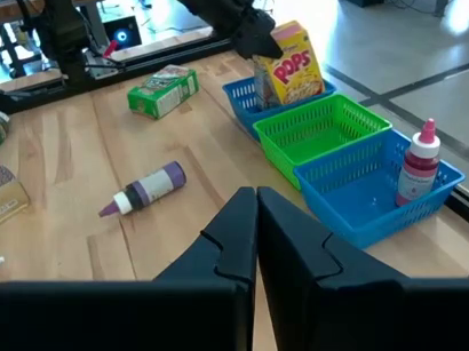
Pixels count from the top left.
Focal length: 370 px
To protect a centred gripper from the red-capped bottle seen at <420, 166>, on which side should a bumper pad go, right or left? -> right
Seen through the front of a slide of this image, which side holds the red-capped bottle seen at <420, 166>, left or right? -> right
